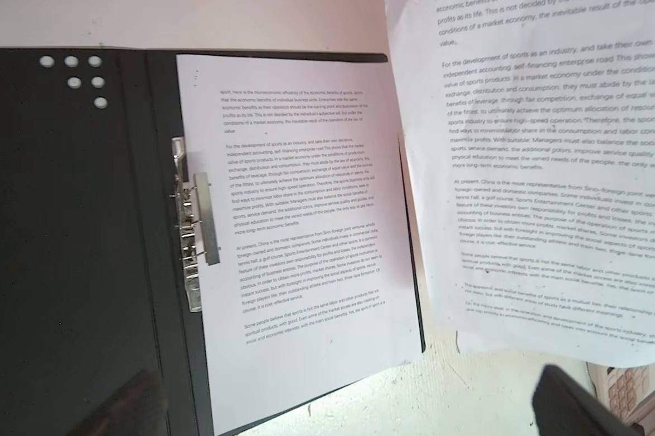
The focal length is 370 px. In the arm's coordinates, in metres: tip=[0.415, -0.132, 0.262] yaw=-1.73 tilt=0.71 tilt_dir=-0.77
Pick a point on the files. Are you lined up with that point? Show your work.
Files: pixel (302, 223)
Where the gripper would land if lowered straight down: (209, 274)
Offset right in the picture ≈ 0.082 m
Offset up in the picture ≈ 0.038 m
Picture right, in the arm's axes = (cos(yaw), sin(yaw)) = (cos(-1.73), sin(-1.73)) = (-0.159, -0.987)
Picture up, in the arm's axes = (-sin(yaw), cos(yaw)) = (0.987, -0.159)
Move = offset right · picture right + offset up · picture up = 0.082 · (-0.159, -0.987) + 0.038 · (0.987, -0.159) = (0.024, -0.087) m
New position = tip + move = (0.415, -0.132) + (0.024, -0.087) = (0.439, -0.219) m
Distance to move = √(0.024² + (-0.087)²) = 0.090 m
Lined up (within 0.02 m)? 0.090 ≥ 0.02, so no
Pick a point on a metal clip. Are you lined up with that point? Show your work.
Metal clip: pixel (192, 223)
Where the gripper would land if lowered straight down: (209, 274)
Offset right in the picture ≈ -0.016 m
Offset up in the picture ≈ 0.040 m
Picture right, in the arm's axes = (cos(yaw), sin(yaw)) = (cos(-1.73), sin(-1.73)) = (-0.159, -0.987)
Picture up, in the arm's axes = (-sin(yaw), cos(yaw)) = (0.987, -0.159)
Move = offset right · picture right + offset up · picture up = -0.016 · (-0.159, -0.987) + 0.040 · (0.987, -0.159) = (0.042, 0.009) m
New position = tip + move = (0.415, -0.132) + (0.042, 0.009) = (0.457, -0.123) m
Distance to move = √(0.042² + 0.009²) = 0.043 m
Lined up (within 0.02 m)? 0.043 ≥ 0.02, so no
